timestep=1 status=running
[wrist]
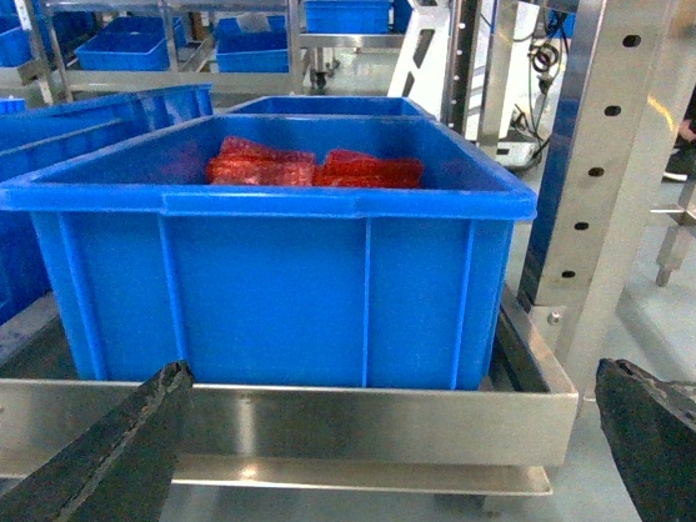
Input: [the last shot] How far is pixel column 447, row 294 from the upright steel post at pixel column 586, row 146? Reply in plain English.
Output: Pixel column 447, row 294 and the upright steel post at pixel column 586, row 146 sit about 18.0cm from each other.
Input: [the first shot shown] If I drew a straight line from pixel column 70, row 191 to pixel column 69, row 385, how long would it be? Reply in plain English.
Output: Going straight from pixel column 70, row 191 to pixel column 69, row 385 covers 14.9cm.
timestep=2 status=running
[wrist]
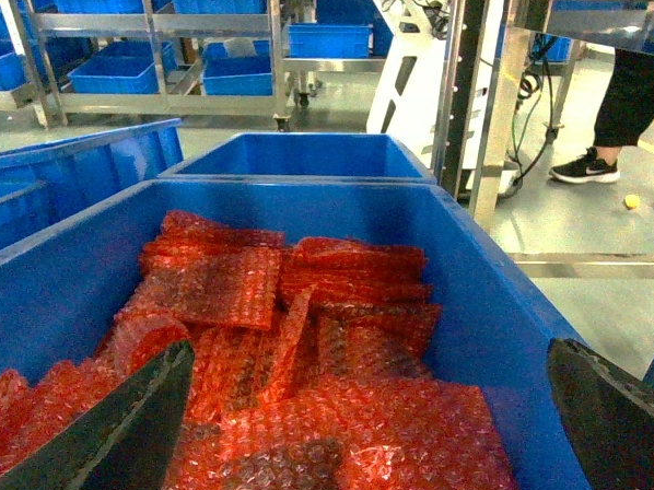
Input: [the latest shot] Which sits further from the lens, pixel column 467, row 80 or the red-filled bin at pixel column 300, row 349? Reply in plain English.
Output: When the red-filled bin at pixel column 300, row 349 and pixel column 467, row 80 are compared by camera distance, the farther is pixel column 467, row 80.
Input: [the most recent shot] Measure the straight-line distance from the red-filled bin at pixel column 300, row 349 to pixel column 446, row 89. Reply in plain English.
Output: Straight-line distance, the red-filled bin at pixel column 300, row 349 to pixel column 446, row 89: 58.9cm.
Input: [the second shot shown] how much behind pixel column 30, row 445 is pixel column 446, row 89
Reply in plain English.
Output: From the viewpoint, pixel column 446, row 89 is farther than pixel column 30, row 445 by approximately 51.9cm.
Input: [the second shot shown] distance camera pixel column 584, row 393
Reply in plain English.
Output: Pixel column 584, row 393 sits 8.6cm from the camera.
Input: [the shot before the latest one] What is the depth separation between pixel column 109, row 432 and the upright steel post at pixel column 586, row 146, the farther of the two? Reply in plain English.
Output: With pixel column 109, row 432 set to zero depth, the upright steel post at pixel column 586, row 146 sits at 33.1cm.
